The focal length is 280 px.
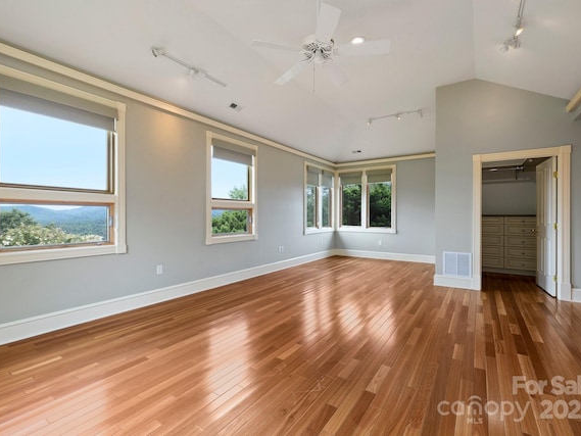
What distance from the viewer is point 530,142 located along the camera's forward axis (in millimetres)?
4184

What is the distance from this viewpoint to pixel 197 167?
4385mm

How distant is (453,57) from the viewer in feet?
12.5

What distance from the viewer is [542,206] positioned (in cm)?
460

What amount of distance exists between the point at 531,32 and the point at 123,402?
4.83 metres

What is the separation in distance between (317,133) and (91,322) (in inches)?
205

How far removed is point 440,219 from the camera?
4749 mm

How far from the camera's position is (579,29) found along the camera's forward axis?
262 centimetres

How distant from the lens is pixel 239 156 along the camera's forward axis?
16.8 ft

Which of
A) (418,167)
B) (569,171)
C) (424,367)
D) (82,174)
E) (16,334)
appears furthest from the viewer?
(418,167)

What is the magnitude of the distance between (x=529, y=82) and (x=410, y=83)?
1524 mm

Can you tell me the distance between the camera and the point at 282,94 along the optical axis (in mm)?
4675

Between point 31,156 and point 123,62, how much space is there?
1.39m

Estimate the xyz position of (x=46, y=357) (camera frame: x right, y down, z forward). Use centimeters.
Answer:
(-205, 118, 239)

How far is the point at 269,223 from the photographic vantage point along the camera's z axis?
5.90 metres

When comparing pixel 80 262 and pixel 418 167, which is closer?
pixel 80 262

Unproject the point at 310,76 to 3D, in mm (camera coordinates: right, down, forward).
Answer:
(316, -2202, 4389)

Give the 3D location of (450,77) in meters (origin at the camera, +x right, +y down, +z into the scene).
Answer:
(2.47, -2.17, 4.36)

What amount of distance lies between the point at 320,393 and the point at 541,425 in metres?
1.26

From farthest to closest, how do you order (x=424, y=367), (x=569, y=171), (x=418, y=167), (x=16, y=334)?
(x=418, y=167) → (x=569, y=171) → (x=16, y=334) → (x=424, y=367)

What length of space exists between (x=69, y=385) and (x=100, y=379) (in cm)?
18

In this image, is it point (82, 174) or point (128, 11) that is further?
point (82, 174)
